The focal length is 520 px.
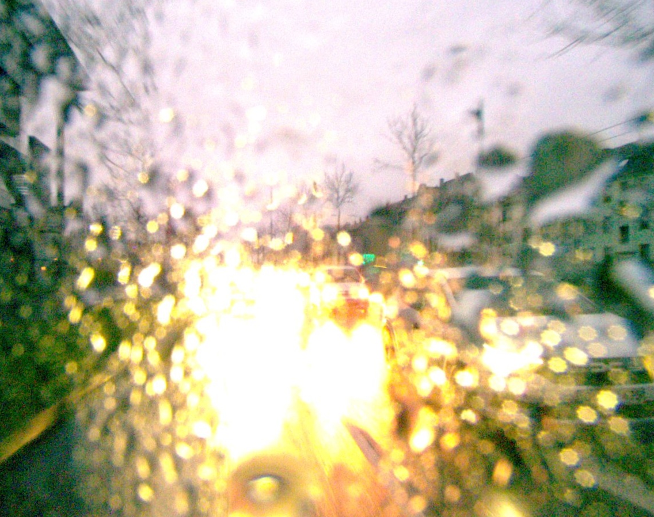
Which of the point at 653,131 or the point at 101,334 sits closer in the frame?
the point at 101,334

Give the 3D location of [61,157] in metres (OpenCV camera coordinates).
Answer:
(-21.55, -8.14, 38.94)

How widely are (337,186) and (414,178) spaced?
40.6 feet

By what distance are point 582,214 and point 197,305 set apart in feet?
180

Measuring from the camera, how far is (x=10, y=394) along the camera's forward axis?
5655 mm

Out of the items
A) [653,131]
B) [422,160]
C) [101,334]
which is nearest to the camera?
[101,334]

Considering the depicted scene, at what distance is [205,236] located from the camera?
26.9 m

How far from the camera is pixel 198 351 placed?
35.0 feet

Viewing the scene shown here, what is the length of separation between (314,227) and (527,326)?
4332 cm

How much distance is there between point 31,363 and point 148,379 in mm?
1839

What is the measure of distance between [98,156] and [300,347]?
5754 millimetres

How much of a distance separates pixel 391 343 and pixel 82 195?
36497 millimetres

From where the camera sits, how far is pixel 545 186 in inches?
2852

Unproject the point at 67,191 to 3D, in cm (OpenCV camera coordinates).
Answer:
(-2121, -541, 3911)

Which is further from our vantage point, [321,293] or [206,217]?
[206,217]

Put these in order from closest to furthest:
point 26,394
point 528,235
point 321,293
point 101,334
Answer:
point 26,394, point 101,334, point 321,293, point 528,235

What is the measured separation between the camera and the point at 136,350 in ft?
31.5

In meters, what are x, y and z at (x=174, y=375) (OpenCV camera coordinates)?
(-2.53, 1.88, 8.07)

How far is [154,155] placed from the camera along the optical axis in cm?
2146

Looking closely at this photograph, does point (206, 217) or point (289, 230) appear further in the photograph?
point (289, 230)

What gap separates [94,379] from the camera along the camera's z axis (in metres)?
6.99

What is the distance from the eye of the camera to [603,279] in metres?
44.4

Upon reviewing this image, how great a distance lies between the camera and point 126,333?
1127 cm
